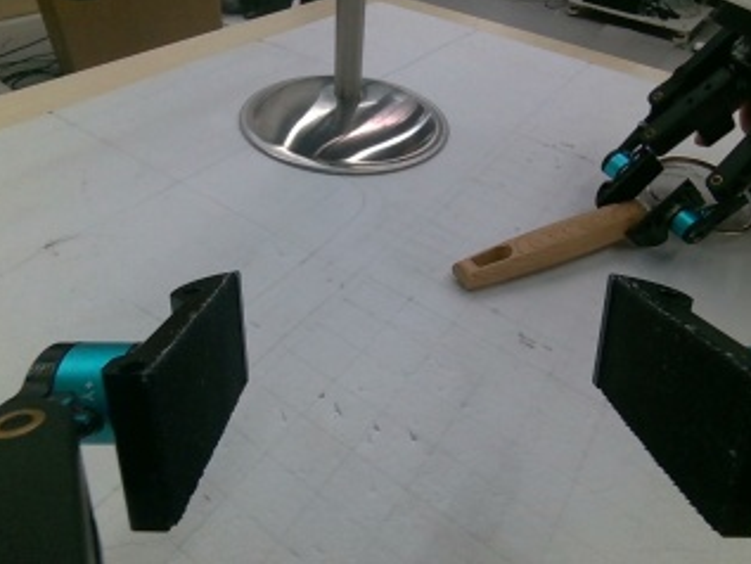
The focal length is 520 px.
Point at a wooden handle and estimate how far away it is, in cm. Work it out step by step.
Position in the image: (569, 238)
Edges: (545, 229), (557, 265)
Apparent size = √((557 - 545)² + (265 - 229)²) = 38 px
Real size ≈ 2.0 cm
Depth = focal length · real size / apparent size = 520 · 2.0 / 38 = 27.4 cm
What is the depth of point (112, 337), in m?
0.215
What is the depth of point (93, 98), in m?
0.368
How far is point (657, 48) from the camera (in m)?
2.634
